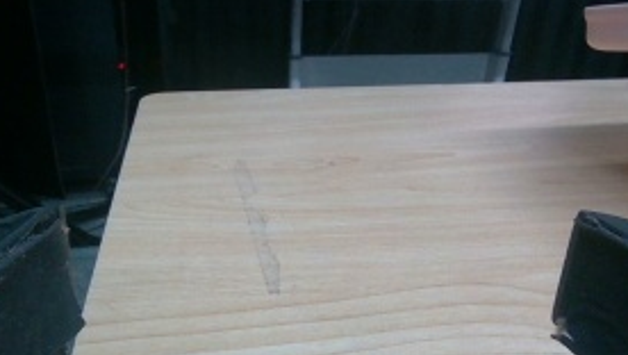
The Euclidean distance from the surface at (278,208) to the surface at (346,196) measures 5 cm.
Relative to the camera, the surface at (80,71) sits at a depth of 132 cm.
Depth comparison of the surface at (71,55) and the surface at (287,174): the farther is the surface at (71,55).
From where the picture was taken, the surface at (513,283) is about 25 cm away.
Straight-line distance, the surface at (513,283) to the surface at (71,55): 135 cm.
